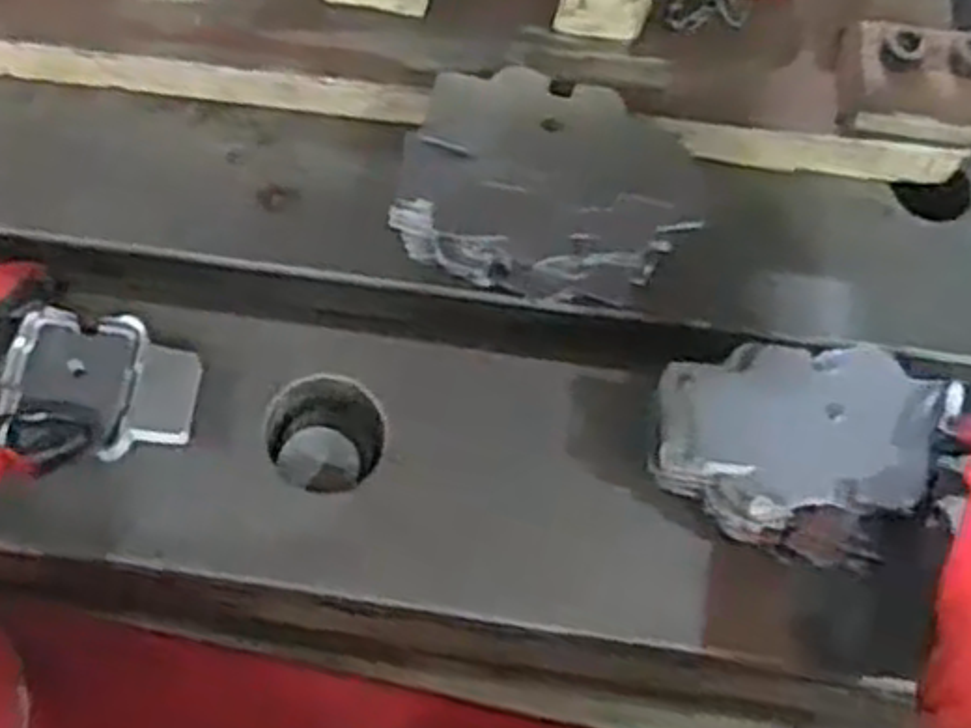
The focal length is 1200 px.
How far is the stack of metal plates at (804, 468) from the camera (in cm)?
48.5
